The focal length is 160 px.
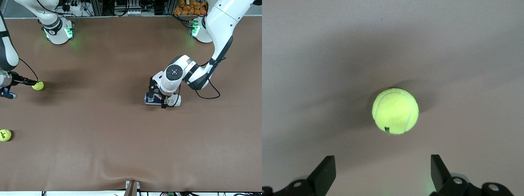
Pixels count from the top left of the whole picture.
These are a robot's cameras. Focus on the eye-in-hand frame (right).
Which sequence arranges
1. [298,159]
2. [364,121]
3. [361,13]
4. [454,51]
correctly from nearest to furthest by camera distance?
[361,13] → [454,51] → [364,121] → [298,159]

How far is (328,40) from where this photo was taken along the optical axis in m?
0.220

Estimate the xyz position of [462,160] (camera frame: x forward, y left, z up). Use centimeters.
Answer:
(34.7, -15.1, -13.7)

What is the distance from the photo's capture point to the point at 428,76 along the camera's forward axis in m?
0.251

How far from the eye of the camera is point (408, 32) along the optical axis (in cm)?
22.0

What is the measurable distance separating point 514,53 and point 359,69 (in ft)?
0.759

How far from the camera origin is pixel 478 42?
0.752ft

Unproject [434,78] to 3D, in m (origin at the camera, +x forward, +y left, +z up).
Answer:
(0.253, -0.064, 0.031)

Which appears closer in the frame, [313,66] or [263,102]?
[313,66]

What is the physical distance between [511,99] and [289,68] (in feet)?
1.184

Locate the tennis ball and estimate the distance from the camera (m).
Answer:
(395, 110), 0.213 m

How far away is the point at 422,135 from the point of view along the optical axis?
1.007 ft

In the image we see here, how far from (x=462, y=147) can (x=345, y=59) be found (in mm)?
278

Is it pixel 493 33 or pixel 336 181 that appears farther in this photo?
pixel 336 181

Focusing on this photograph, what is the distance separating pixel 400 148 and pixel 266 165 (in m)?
0.273

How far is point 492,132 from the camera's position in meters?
0.313

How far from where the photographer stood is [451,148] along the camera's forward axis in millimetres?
328

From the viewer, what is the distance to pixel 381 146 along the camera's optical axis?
0.316m
